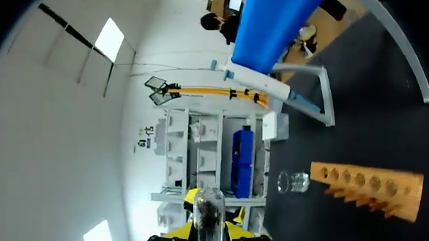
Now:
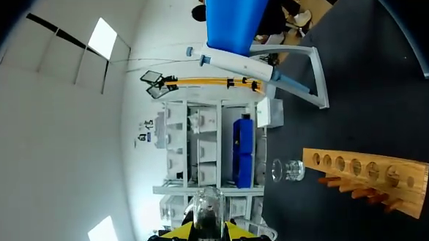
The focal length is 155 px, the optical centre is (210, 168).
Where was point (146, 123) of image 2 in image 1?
[147, 129]
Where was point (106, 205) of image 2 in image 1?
[103, 209]
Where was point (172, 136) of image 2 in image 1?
[172, 144]
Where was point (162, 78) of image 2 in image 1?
[165, 84]
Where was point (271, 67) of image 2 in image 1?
[287, 87]
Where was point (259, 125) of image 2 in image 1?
[264, 138]
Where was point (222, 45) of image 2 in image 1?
[246, 62]
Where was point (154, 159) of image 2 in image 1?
[153, 165]
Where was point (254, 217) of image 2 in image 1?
[251, 227]
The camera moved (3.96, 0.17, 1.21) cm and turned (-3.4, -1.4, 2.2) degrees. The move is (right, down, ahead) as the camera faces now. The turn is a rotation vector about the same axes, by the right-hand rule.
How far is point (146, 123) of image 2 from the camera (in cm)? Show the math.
Match in image 1: (147, 129)
Lens distortion: too large to triangulate
Estimated depth ≈ 232.0 cm
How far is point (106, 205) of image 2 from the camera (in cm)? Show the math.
Match in image 1: (103, 209)
Lens distortion: too large to triangulate
Estimated depth ≈ 198.0 cm
